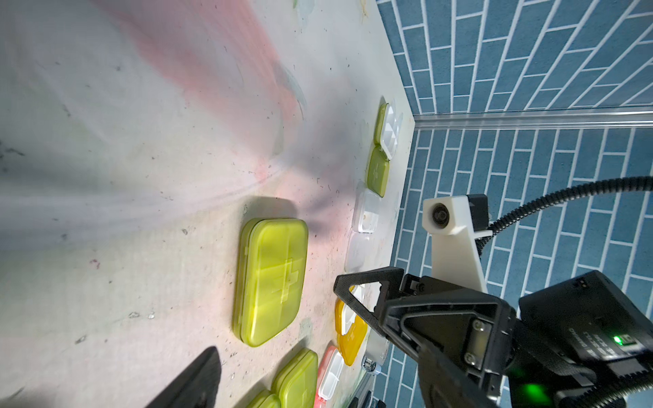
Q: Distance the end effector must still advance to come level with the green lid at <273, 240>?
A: approximately 9.4 centimeters
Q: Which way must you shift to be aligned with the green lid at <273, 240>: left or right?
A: left
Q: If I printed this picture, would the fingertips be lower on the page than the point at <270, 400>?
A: no
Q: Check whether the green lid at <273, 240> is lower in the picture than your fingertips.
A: no
